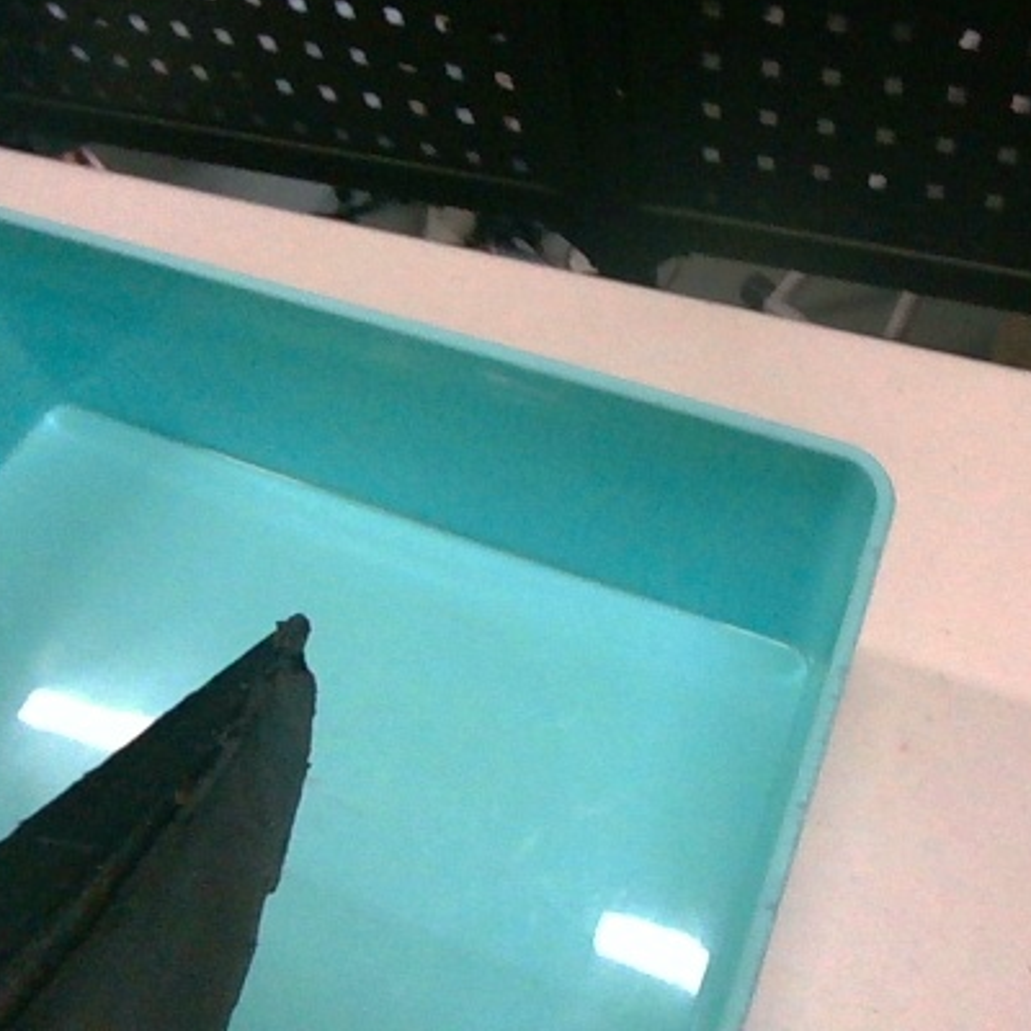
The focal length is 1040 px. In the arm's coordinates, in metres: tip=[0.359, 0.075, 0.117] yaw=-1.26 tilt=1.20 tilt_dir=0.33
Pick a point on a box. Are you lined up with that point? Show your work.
Box: pixel (318, 570)
Going straight down, the gripper lands at: (727, 935)
Error right in the image: about -0.132 m
Error up in the image: about 0.136 m
Image right, in the arm's axes = (cos(yaw), sin(yaw)) = (cos(-1.26), sin(-1.26)) = (0.306, -0.952)
Image up, in the arm's axes = (-sin(yaw), cos(yaw)) = (0.952, 0.306)
Move = error right * image right + error up * image up = -0.132 * (0.306, -0.952) + 0.136 * (0.952, 0.306) = (0.089, 0.167) m
Goal = tip + move = (0.359, 0.075) + (0.089, 0.167) = (0.448, 0.242) m
Length of the move = sqrt(0.089^2 + 0.167^2) = 0.189 m
Lined up (within 0.02 m)? 0.189 >= 0.02, so no
